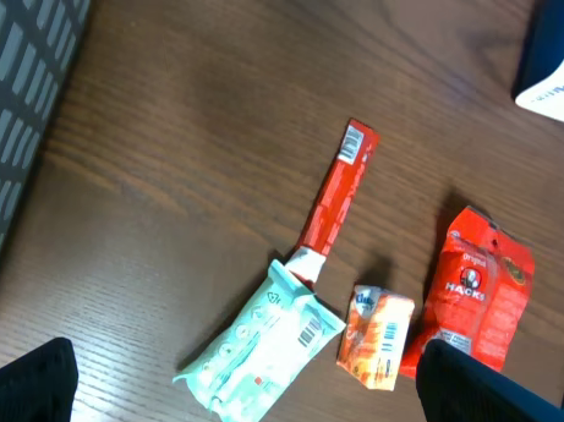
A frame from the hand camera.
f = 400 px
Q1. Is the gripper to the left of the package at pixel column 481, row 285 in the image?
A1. Yes.

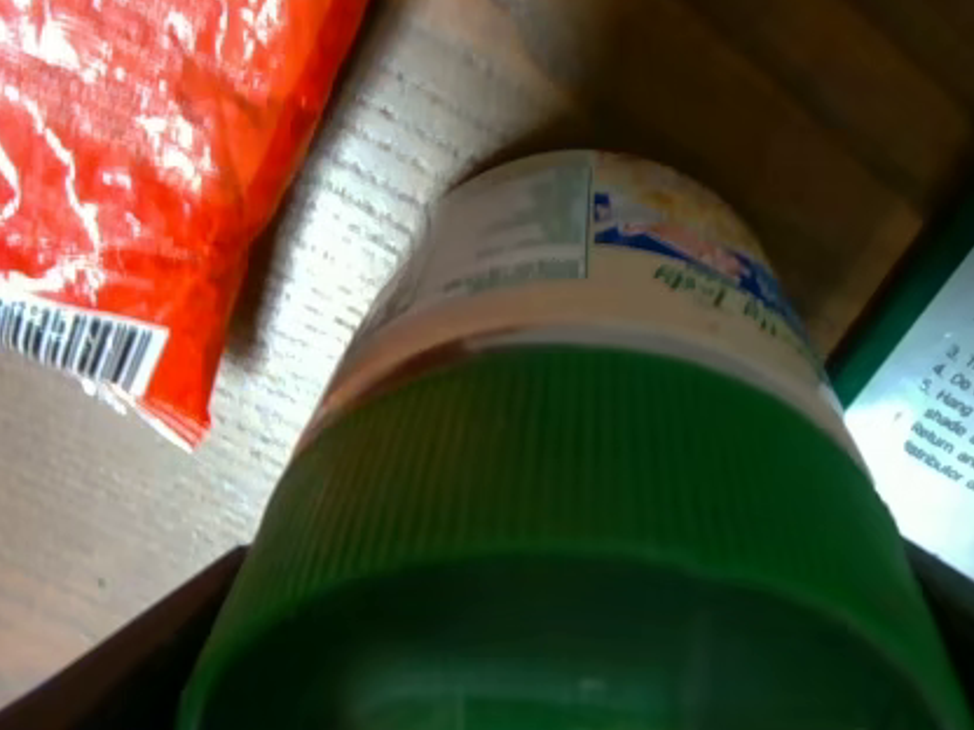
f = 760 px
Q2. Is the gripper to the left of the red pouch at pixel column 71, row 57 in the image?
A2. No.

